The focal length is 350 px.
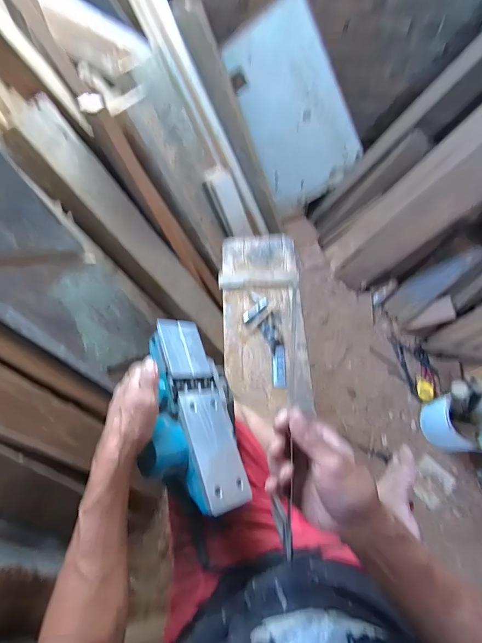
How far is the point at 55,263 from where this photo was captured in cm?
64.4

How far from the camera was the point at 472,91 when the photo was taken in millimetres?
1074

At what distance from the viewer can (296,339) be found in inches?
31.04

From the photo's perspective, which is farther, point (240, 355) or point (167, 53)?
point (167, 53)

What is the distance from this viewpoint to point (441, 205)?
1154 millimetres

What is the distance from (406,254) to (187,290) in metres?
0.830

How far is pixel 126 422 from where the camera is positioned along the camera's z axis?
42.1 centimetres

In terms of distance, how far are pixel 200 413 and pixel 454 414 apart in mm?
1094

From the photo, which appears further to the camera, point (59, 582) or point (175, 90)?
point (175, 90)

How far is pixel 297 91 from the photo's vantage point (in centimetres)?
122.7

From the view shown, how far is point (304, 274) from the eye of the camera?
1.480m

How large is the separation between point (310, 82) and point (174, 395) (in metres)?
1.226

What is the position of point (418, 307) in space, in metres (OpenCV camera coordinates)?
(0.694, -0.055, 1.362)

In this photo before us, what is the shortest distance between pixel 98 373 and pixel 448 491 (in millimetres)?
1177

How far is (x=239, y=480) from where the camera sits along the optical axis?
0.477m

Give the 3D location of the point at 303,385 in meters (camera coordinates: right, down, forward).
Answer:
(0.132, 0.137, 0.740)

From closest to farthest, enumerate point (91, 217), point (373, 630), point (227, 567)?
point (373, 630) < point (227, 567) < point (91, 217)

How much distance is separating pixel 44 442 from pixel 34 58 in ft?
2.623

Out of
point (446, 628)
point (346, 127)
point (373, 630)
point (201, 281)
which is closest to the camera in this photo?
point (446, 628)

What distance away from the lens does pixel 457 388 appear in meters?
1.041

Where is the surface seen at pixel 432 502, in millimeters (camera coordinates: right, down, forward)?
(635, 600, 1154)

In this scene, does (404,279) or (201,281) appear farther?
(404,279)

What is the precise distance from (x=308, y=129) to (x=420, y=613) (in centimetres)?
142.6
